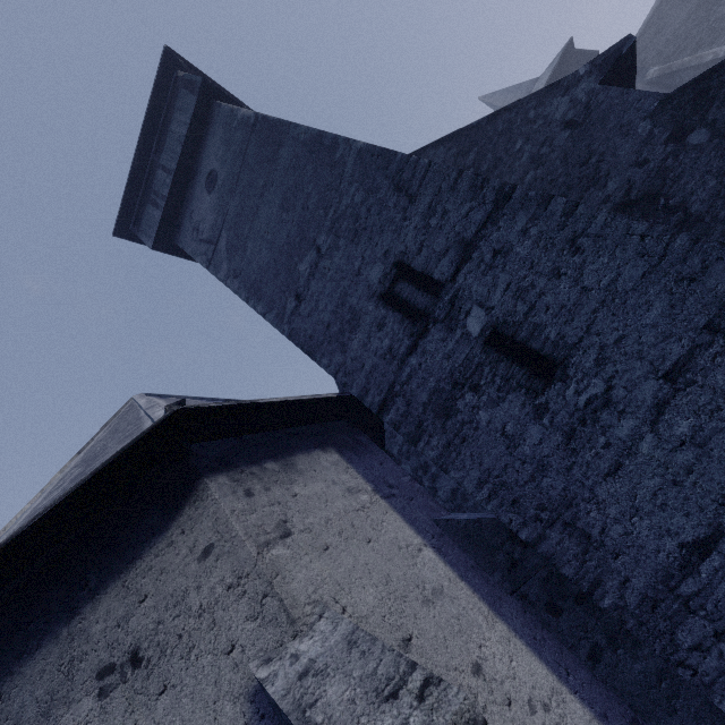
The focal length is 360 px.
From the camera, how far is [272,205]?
671 cm

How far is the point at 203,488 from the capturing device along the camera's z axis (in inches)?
147

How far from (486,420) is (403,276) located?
86.3 inches

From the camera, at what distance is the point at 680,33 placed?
16.0 metres

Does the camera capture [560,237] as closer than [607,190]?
Yes

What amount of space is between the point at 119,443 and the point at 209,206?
5.37 m

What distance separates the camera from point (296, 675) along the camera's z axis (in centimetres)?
254

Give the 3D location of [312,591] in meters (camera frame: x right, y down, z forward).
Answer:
(-0.45, 2.04, 3.23)

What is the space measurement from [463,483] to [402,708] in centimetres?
263

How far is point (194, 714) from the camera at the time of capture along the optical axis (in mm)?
2727

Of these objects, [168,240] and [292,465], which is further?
[168,240]

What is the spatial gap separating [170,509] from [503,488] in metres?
3.59

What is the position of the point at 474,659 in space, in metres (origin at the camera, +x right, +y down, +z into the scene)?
(1.03, 2.76, 3.36)

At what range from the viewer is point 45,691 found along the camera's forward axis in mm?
2984

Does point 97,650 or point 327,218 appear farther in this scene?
point 327,218

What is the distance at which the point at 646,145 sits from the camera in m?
5.39

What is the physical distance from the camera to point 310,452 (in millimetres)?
5051

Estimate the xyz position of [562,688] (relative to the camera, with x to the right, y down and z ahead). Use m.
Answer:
(1.95, 3.17, 3.53)

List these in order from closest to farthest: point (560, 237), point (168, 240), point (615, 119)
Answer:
point (560, 237) < point (615, 119) < point (168, 240)

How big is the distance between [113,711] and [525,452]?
4.29 m

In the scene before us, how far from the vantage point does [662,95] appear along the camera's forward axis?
5.29 m

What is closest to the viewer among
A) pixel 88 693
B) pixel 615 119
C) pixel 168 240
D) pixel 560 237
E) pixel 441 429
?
pixel 88 693

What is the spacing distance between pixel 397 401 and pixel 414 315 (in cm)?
120
